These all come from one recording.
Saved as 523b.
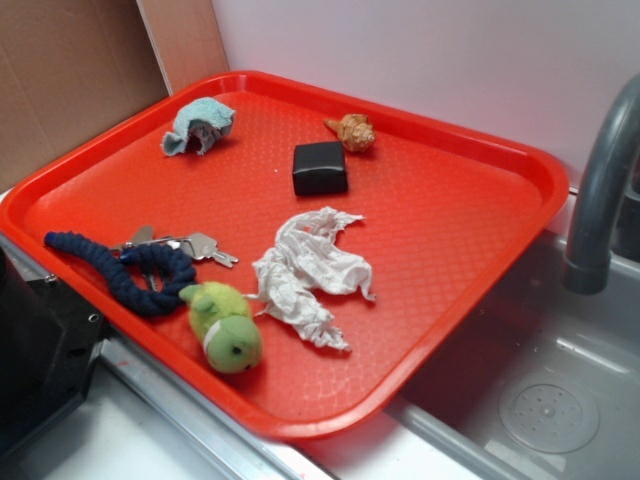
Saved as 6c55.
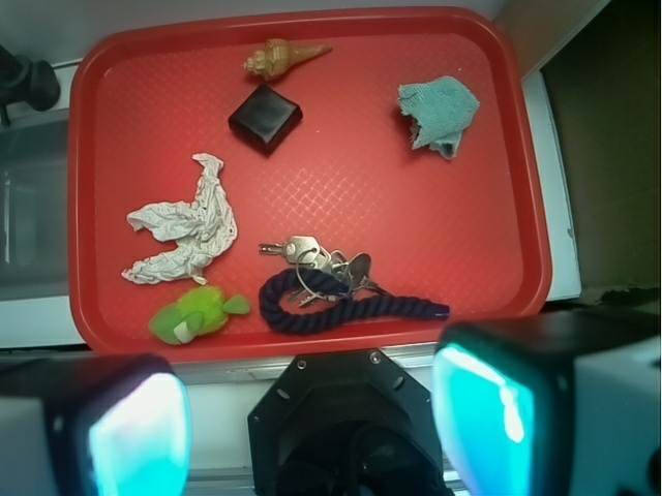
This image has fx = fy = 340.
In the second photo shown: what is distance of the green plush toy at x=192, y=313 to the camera 268 mm
